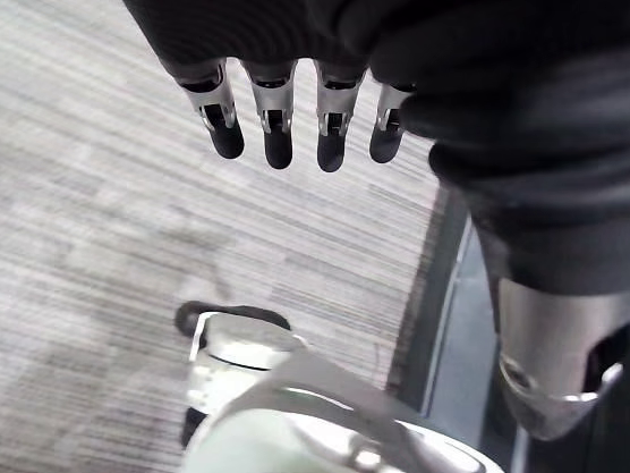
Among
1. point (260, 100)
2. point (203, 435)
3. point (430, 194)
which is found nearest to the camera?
point (260, 100)

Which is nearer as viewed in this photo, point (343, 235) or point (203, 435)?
point (203, 435)

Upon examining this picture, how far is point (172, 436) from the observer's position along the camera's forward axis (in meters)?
0.535

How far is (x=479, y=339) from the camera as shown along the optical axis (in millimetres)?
556

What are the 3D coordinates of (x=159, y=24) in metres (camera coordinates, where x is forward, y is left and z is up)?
(0.078, 0.034, 0.047)

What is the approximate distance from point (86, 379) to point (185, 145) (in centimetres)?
40.2

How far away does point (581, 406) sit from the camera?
0.275 ft

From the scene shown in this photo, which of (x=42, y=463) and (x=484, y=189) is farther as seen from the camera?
(x=42, y=463)

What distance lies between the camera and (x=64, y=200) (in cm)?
54.1

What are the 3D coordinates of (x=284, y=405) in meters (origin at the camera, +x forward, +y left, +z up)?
(0.176, 0.016, -0.088)

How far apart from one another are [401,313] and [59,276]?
588mm

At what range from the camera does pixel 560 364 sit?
7.9cm

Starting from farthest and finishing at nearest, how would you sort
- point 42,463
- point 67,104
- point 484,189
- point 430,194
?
point 430,194 > point 67,104 > point 42,463 > point 484,189

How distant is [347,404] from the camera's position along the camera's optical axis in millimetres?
185

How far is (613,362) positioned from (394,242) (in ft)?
2.060

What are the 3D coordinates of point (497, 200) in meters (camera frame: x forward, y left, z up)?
(0.065, -0.035, 0.007)

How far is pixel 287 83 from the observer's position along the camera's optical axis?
0.142 meters

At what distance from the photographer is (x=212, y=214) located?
60.3cm

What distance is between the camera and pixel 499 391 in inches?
21.65

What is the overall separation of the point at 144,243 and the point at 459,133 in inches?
23.21

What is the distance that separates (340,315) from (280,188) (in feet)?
0.867

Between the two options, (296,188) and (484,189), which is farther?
(296,188)

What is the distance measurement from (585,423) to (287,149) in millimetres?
736
